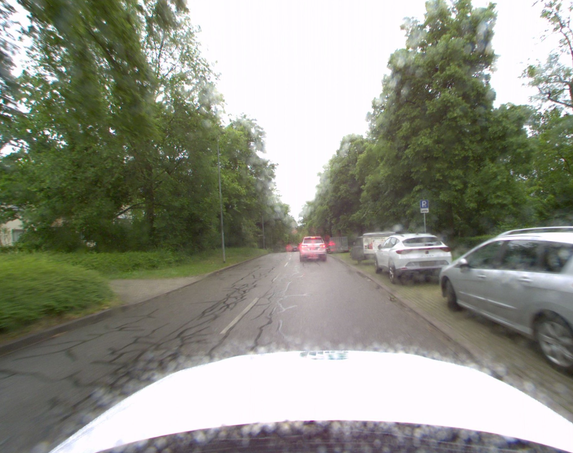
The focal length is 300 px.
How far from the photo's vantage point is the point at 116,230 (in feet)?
57.2

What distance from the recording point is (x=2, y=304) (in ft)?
19.8

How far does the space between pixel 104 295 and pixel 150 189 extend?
12121mm

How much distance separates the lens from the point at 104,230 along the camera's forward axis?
54.5 ft

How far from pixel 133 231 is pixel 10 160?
6.93 meters

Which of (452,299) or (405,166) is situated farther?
(405,166)

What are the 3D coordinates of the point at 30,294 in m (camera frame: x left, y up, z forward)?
(5.18, -1.39, 6.80)

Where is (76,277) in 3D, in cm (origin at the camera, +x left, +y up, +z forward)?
(522, -128, 824)

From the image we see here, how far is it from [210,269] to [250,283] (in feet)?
20.2

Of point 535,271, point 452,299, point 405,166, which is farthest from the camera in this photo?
point 405,166

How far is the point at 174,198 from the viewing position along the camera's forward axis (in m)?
20.9

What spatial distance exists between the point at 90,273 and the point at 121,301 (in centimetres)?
122

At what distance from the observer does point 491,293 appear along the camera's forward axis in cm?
410

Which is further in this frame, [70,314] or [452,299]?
[70,314]

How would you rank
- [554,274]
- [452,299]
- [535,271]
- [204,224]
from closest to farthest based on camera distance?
[554,274]
[535,271]
[452,299]
[204,224]

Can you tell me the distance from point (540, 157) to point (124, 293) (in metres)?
27.9

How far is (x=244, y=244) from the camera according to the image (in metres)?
41.4

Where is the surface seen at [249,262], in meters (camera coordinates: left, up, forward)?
(2.63, -2.67, 22.75)

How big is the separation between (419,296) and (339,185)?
35.3m

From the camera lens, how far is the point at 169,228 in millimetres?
17738

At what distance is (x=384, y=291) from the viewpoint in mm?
8034

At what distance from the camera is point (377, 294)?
766cm

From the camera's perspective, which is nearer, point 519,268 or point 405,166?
point 519,268
